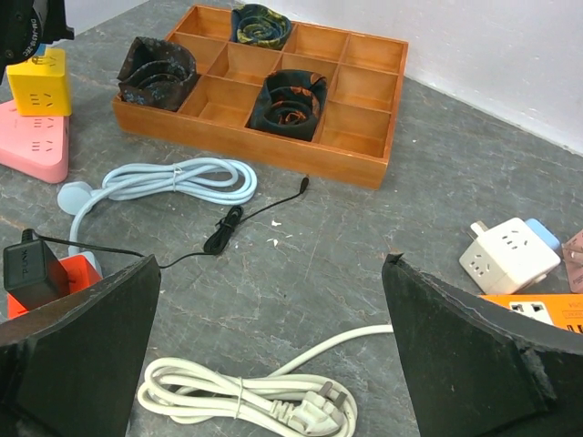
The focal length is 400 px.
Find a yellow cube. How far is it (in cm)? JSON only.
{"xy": [39, 86], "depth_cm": 45.6}
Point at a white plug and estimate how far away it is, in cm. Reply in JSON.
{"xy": [508, 259], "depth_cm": 36.3}
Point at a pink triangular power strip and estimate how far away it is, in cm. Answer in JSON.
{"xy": [23, 141], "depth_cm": 46.1}
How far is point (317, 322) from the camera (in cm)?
38.0
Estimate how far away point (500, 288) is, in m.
0.38
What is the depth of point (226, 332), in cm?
37.2
